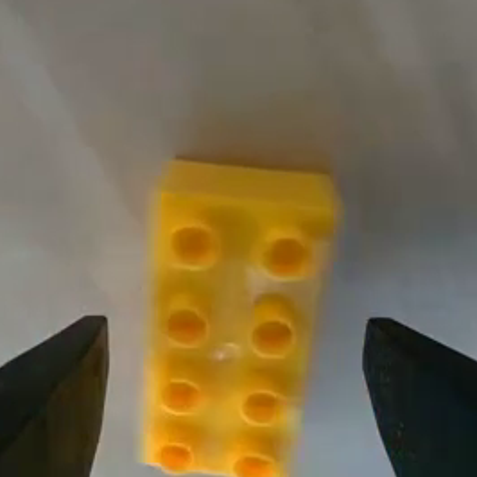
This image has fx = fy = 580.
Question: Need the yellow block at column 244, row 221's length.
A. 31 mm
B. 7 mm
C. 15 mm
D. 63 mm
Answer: D

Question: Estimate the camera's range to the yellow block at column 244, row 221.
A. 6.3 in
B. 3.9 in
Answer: B

